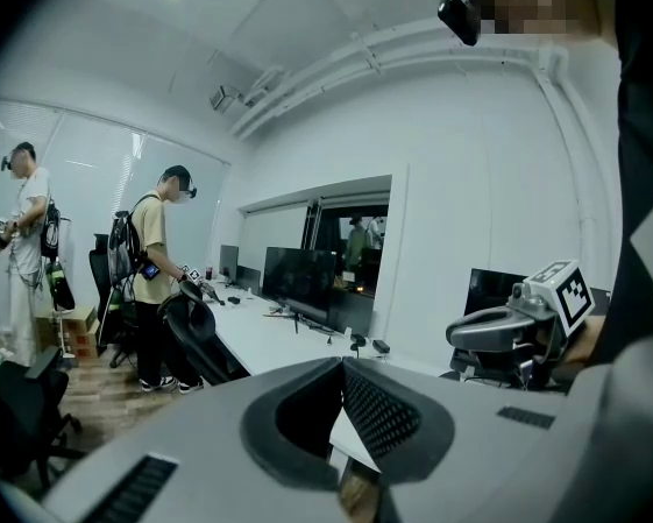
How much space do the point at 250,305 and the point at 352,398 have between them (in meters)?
1.348

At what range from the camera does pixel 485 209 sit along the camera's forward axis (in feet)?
2.235

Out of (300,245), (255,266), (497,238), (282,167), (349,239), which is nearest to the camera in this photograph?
(497,238)

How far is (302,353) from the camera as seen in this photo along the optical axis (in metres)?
0.691

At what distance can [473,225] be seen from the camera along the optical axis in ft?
2.348

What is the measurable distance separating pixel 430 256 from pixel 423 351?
0.498 metres

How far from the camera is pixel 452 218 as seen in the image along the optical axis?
2.572 ft

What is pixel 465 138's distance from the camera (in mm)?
758

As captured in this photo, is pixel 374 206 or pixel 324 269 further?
pixel 374 206

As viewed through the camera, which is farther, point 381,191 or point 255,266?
point 255,266

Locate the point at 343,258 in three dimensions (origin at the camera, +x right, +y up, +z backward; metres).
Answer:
(0.142, 0.029, -1.429)

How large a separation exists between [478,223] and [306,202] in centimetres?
142.1

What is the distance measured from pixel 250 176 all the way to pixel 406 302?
251.1cm

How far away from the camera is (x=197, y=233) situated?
1.994m

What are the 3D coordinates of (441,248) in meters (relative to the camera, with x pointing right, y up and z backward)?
(0.591, 0.073, -0.801)

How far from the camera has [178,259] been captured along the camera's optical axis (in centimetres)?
182.5

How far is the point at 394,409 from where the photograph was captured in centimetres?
5.5

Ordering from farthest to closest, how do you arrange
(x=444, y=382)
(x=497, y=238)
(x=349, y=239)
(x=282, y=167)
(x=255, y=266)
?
(x=255, y=266), (x=282, y=167), (x=349, y=239), (x=497, y=238), (x=444, y=382)

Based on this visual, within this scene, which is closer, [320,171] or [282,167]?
[320,171]

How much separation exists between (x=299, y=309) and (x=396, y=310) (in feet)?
1.796

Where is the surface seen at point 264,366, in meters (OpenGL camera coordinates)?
(-0.225, -0.371, -0.552)

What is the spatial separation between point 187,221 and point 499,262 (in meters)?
2.893

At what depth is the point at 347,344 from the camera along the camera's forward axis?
84.9 cm
